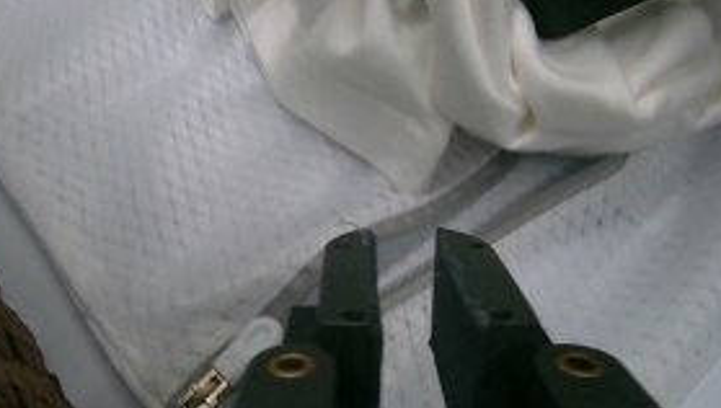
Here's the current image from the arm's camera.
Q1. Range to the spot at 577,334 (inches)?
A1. That's 6.0 inches.

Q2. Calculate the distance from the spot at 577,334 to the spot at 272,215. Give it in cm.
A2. Straight line: 9.4 centimetres.

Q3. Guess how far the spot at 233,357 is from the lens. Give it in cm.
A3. The camera is 14.2 centimetres from the spot at 233,357.

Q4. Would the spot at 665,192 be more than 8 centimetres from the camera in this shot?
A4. yes

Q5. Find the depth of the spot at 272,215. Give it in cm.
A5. Its depth is about 17.3 centimetres.

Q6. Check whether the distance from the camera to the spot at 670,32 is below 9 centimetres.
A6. no

